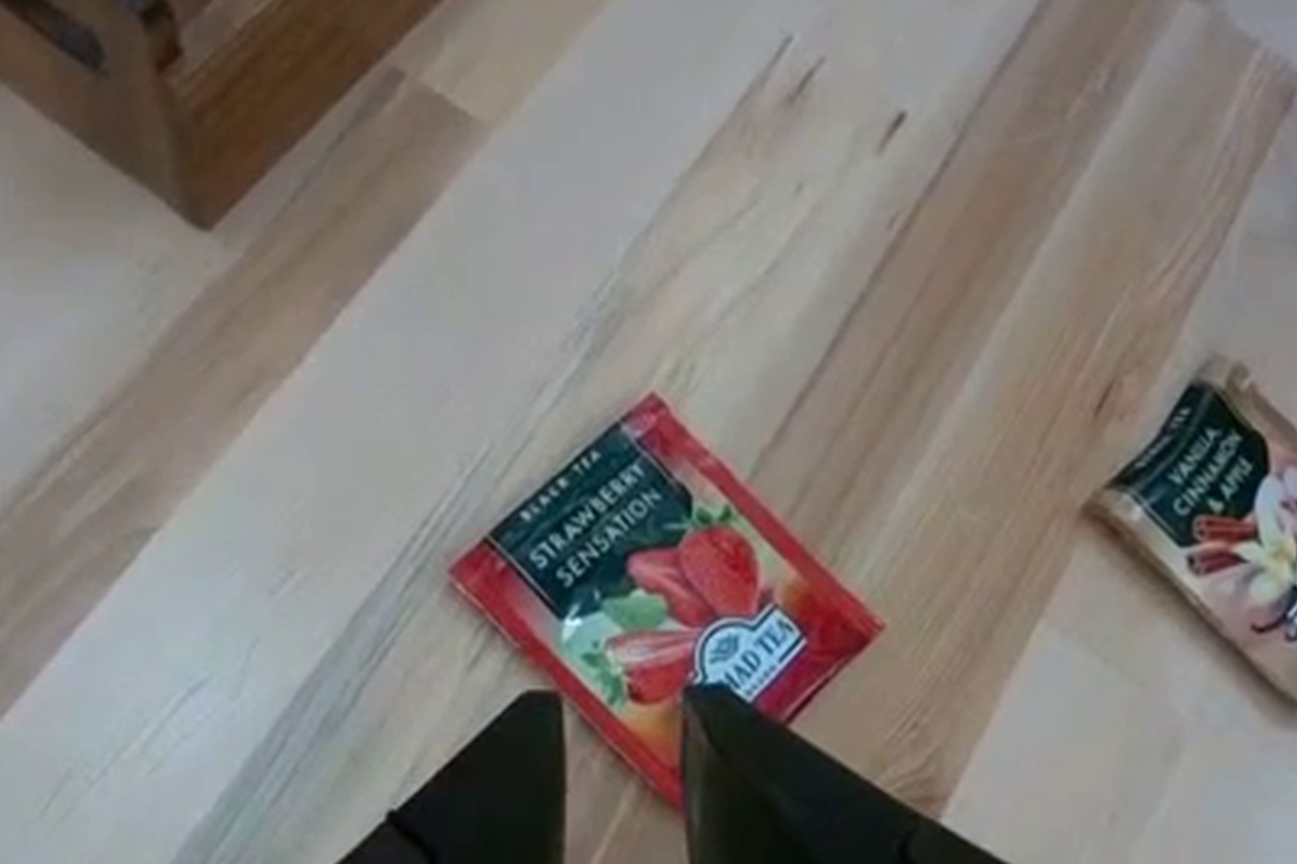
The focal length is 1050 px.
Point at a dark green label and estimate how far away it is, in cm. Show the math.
Position in the image: (1191, 477)
Edge pixels: (1158, 433), (1249, 511)
Span in pixels = √((1249 − 1158)² + (511 − 433)²) = 120 px
Physical span ≈ 2.9 cm
Distance from the camera = focal length × physical span ÷ span in pixels = 1050 × 2.9 ÷ 120 = 25.4 cm
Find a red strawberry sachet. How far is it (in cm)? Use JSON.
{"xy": [638, 577], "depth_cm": 23.1}
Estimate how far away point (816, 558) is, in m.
0.24
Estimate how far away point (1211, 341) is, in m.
0.28
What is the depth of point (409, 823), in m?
0.07
